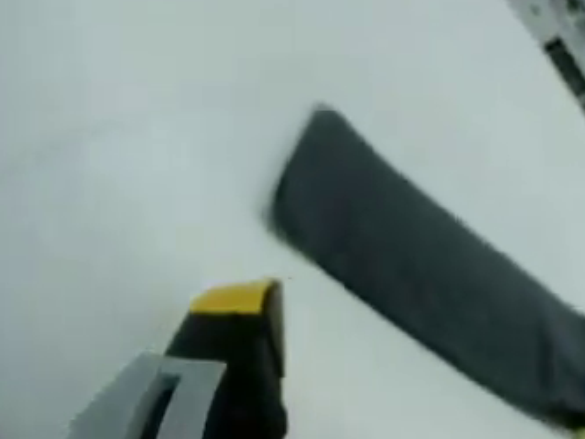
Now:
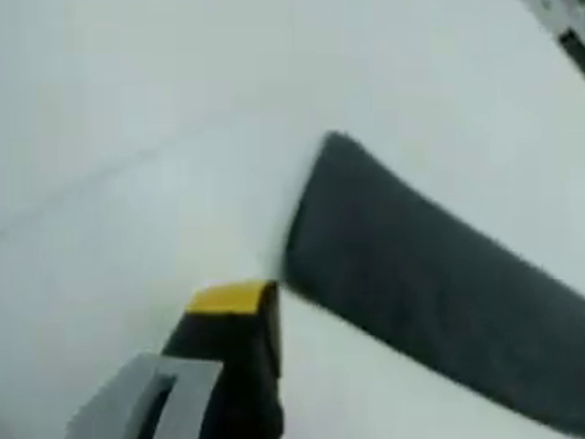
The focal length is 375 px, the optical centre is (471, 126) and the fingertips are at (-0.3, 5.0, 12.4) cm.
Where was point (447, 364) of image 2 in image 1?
[407, 322]
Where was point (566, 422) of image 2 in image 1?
[516, 396]
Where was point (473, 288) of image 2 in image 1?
[437, 261]
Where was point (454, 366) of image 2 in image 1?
[413, 325]
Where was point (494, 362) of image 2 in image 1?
[450, 328]
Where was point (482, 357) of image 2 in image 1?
[439, 323]
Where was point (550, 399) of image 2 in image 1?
[501, 371]
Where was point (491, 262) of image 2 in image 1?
[455, 240]
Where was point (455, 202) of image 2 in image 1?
[431, 185]
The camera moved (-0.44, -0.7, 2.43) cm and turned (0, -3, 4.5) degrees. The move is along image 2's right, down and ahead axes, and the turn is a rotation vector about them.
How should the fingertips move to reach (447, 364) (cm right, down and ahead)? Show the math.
Same point in image 1: (407, 322)
Lens distortion: too large to triangulate
Depth by eye ≈ 14.4 cm
Right of the camera ≈ -1.1 cm
Down from the camera ≈ 10.7 cm
Offset = (right, down, depth) - fingertips = (-1.1, 10.7, 14.4) - (-0.3, 5.0, 12.4) = (-0.8, 5.7, 2.0) cm
Between the fingers? no
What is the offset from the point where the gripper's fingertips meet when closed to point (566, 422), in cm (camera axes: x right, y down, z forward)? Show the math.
Same point in image 1: (516, 396)
Lens distortion: too large to triangulate
Depth by eye ≈ 16.4 cm
Right of the camera ≈ 5.6 cm
Down from the camera ≈ 17.5 cm
Offset = (right, down, depth) - fingertips = (5.6, 17.5, 16.4) - (-0.3, 5.0, 12.4) = (5.9, 12.5, 4.0) cm
Between the fingers? no
